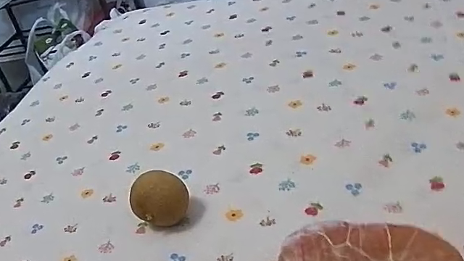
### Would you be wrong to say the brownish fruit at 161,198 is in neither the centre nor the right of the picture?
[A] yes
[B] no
B

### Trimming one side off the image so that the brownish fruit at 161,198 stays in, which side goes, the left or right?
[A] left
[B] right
B

